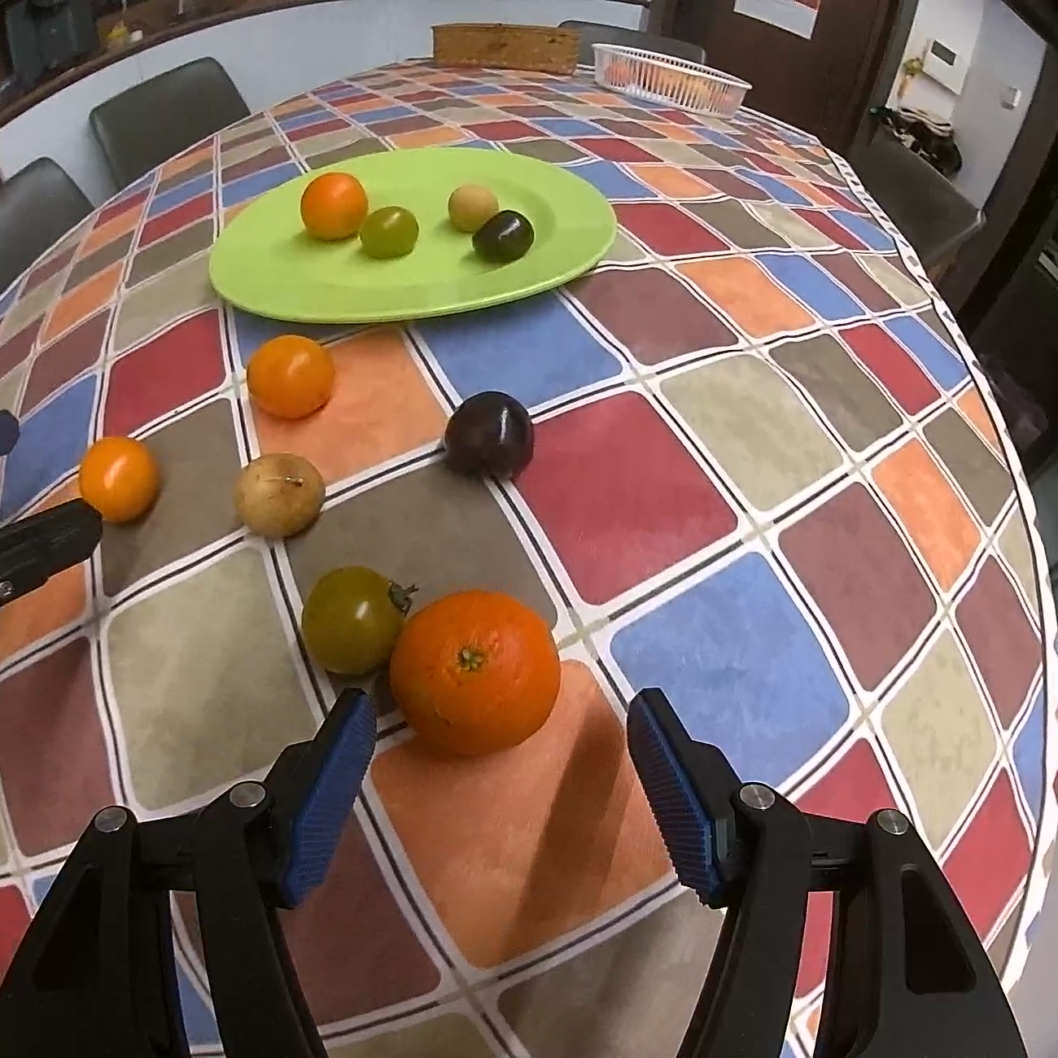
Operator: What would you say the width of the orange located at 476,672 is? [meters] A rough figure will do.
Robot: 0.04 m
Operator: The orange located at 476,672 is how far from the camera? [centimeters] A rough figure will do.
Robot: 11 cm
